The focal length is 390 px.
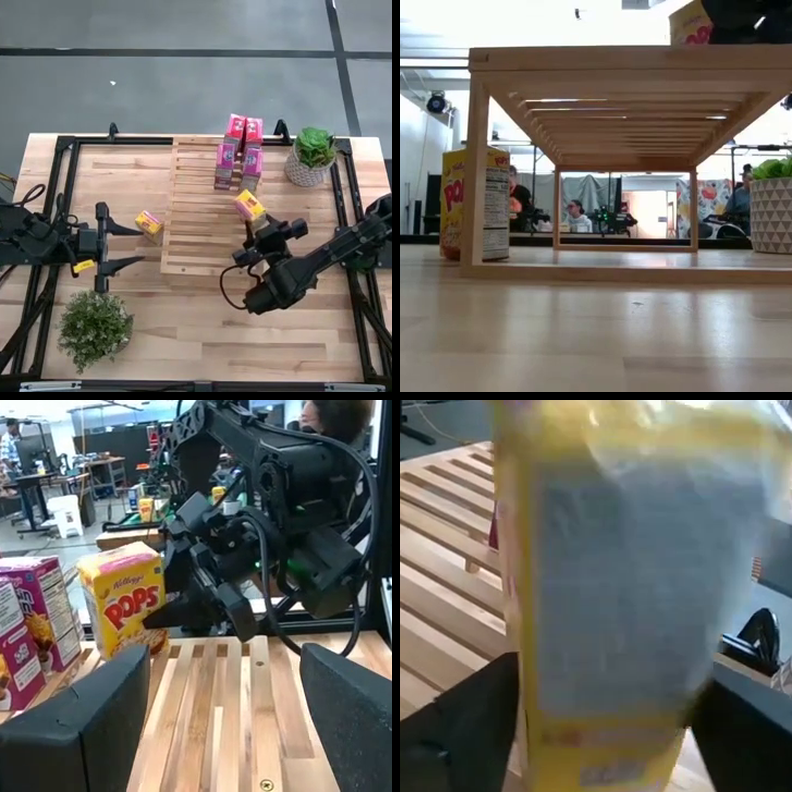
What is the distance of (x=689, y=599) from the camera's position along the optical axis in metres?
0.073

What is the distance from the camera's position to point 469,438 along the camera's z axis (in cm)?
319.9

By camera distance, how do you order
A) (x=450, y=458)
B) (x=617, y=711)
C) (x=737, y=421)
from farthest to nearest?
1. (x=450, y=458)
2. (x=617, y=711)
3. (x=737, y=421)

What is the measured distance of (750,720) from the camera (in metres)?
0.074

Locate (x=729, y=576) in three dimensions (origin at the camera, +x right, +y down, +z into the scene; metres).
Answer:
(0.024, -0.003, 0.072)

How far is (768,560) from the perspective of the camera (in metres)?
2.811

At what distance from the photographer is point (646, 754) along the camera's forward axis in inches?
3.71

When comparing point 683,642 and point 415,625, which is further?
point 415,625

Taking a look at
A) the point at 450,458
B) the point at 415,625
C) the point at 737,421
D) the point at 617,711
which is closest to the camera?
the point at 737,421

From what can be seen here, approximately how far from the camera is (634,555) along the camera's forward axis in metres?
0.066

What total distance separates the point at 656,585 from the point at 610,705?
0.097 feet

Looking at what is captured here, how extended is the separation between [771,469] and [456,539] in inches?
7.90

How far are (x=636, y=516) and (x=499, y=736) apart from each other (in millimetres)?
54

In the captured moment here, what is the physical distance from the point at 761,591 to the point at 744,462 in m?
2.582

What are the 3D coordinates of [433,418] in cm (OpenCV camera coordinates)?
(-143.7, -157.4, 331.9)

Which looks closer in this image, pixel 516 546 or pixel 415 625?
pixel 516 546

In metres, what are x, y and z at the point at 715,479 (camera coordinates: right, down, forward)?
(0.019, -0.019, 0.063)

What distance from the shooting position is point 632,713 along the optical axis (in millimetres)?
85

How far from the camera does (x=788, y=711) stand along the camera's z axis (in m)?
0.072

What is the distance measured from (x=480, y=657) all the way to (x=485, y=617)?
0.026m

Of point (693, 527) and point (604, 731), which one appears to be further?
point (604, 731)

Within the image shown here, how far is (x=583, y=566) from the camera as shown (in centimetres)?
6.5
